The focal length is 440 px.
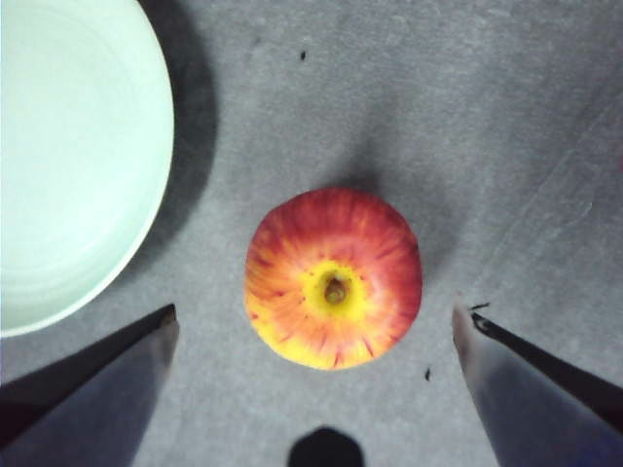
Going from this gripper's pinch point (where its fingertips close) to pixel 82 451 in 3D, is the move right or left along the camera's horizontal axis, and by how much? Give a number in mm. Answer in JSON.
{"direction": "left", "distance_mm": 46}

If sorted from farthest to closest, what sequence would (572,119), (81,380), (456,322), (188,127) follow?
(188,127) → (572,119) → (456,322) → (81,380)

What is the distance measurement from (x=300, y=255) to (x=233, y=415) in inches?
4.56

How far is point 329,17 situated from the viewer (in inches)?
8.52

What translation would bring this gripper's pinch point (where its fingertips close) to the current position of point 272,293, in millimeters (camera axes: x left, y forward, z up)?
(17, 22, 4)

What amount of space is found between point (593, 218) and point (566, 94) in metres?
0.06

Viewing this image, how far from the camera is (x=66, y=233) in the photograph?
22.7cm

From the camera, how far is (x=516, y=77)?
0.21 meters

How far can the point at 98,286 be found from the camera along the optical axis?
0.679ft

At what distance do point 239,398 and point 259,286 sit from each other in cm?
9.4

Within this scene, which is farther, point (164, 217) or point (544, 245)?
point (164, 217)

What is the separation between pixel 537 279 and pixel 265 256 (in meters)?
0.13

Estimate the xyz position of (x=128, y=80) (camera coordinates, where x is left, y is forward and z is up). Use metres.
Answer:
(0.094, 0.219, 0.076)

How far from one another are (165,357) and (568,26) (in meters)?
0.22

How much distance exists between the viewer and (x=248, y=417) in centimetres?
22.2

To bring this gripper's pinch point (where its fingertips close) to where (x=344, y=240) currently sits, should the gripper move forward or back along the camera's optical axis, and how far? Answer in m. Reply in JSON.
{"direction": "forward", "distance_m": 0.019}

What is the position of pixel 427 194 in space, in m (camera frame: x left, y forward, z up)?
(-0.052, 0.211, 0.018)

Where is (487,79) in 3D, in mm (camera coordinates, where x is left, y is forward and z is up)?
(-79, 207, 72)

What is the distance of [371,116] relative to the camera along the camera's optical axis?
0.21m

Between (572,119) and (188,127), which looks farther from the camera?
(188,127)

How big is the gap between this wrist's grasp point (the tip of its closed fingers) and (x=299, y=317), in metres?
0.02

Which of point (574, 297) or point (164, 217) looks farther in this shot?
point (164, 217)

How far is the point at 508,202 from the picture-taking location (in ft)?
0.68

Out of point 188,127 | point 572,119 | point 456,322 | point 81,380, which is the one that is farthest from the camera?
point 188,127

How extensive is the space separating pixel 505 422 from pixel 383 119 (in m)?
0.15

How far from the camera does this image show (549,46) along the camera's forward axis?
20.4 centimetres

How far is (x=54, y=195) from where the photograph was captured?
0.23 m
